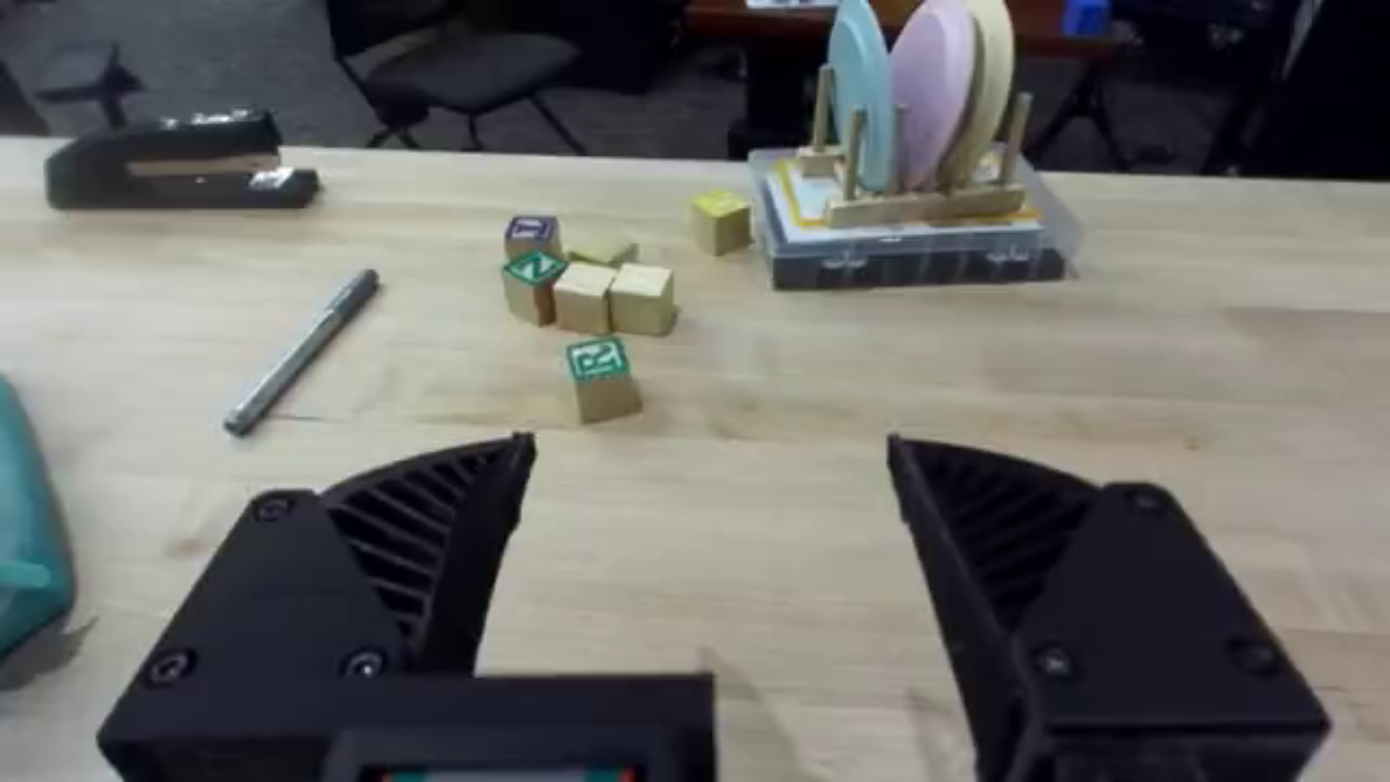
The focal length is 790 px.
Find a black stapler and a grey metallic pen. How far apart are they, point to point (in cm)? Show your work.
Black stapler: at (166, 164), depth ≈ 56.8 cm
Grey metallic pen: at (244, 415), depth ≈ 40.1 cm
Offset across the image ≈ 23.1 cm
Depth offset = 56.8 - 40.1 = 16.7 cm
Distance = √(offset across the image² + depth offset²) = √(23.1² + 16.7²) = 28.5 cm
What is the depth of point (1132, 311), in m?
0.484
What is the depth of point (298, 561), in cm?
12.8
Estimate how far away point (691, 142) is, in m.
2.673
